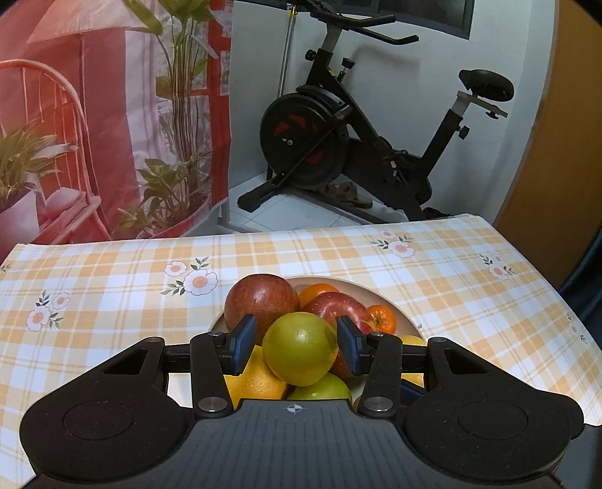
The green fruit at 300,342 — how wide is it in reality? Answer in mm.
44 mm

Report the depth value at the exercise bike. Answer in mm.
1185 mm

